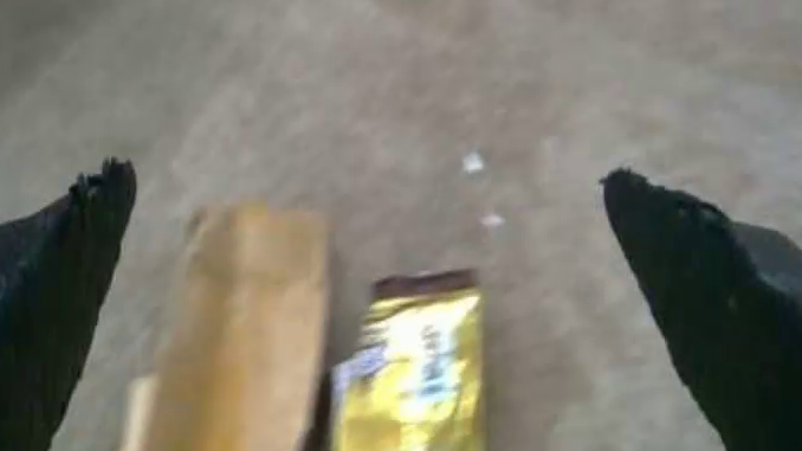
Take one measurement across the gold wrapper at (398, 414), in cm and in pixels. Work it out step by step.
Actual size ≈ 6.2 cm
Edge pixels: (335, 414), (482, 414)
Apparent size = 482 - 335 = 147 px
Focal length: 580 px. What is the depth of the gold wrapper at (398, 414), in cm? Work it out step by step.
Distance from the camera = focal length × actual size / apparent size = 580 × 6.2 / 147 = 24.5 cm
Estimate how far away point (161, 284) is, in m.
0.32
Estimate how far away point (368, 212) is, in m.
0.33
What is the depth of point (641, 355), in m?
0.26
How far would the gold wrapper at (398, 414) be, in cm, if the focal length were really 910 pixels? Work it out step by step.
Distance from the camera = focal length × actual size / apparent size = 910 × 6.2 / 147 = 38.4 cm
